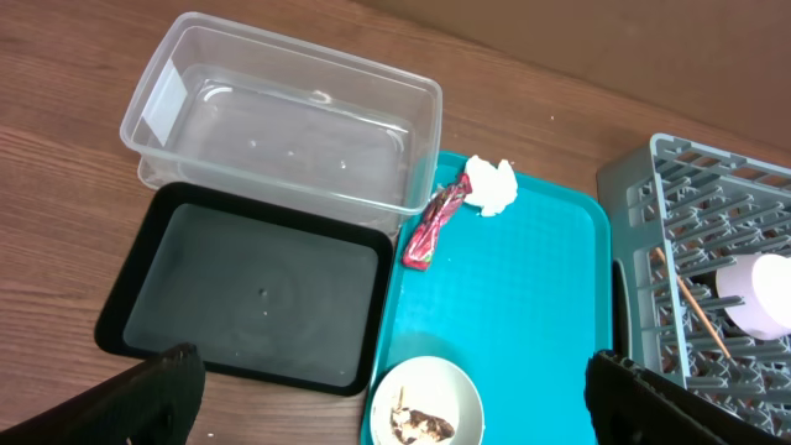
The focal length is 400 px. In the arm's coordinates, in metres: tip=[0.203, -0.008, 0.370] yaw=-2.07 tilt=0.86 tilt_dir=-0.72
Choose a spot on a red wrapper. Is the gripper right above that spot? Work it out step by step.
Red wrapper: pixel (443, 205)
Where the gripper would land: (307, 378)
Error right in the image ≈ 0.148 m
Error up in the image ≈ 0.206 m
Image right, in the arm's axes = (cos(yaw), sin(yaw)) = (cos(-2.07), sin(-2.07)) = (-0.479, -0.878)
Image up, in the arm's axes = (-sin(yaw), cos(yaw)) = (0.878, -0.479)
Move = error right * image right + error up * image up = 0.148 * (-0.479, -0.878) + 0.206 * (0.878, -0.479) = (0.110, -0.229) m
Target = tip + move = (0.203, -0.008) + (0.110, -0.229) = (0.313, -0.237) m
Length of the move = sqrt(0.110^2 + (-0.229)^2) = 0.254 m
Lined up (within 0.02 m)? 0.254 >= 0.02, so no
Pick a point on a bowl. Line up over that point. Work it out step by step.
Bowl: pixel (427, 382)
Where the gripper would land: (307, 378)
Error right in the image ≈ 0.129 m
Error up in the image ≈ -0.003 m
Image right, in the arm's axes = (cos(yaw), sin(yaw)) = (cos(-2.07), sin(-2.07)) = (-0.479, -0.878)
Image up, in the arm's axes = (-sin(yaw), cos(yaw)) = (0.878, -0.479)
Move = error right * image right + error up * image up = 0.129 * (-0.479, -0.878) + (-0.003) * (0.878, -0.479) = (-0.064, -0.112) m
Target = tip + move = (0.203, -0.008) + (-0.064, -0.112) = (0.139, -0.120) m
Length of the move = sqrt((-0.064)^2 + (-0.112)^2) = 0.129 m
Lined up before moving (within 0.02 m)? 0.129 >= 0.02, so no
